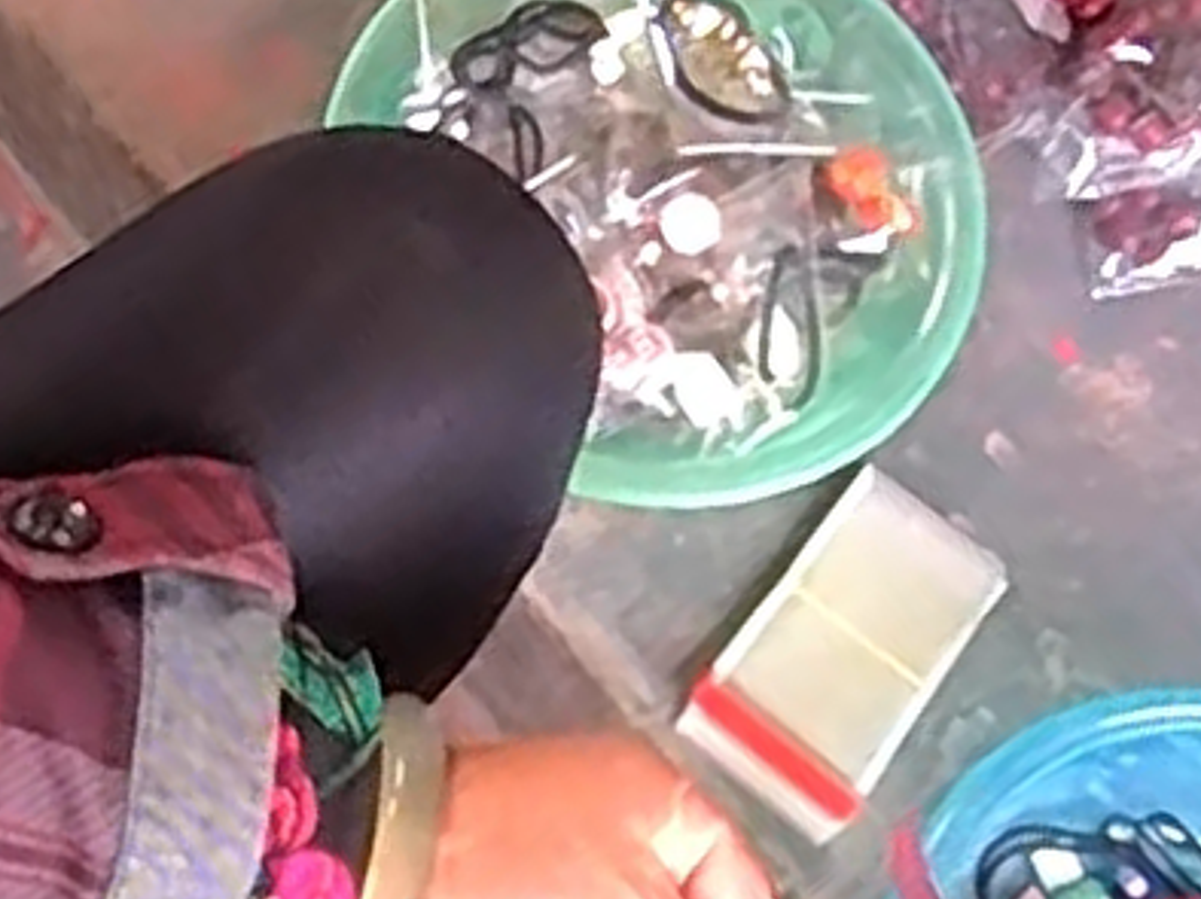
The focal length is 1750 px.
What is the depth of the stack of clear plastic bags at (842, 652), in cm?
63.1
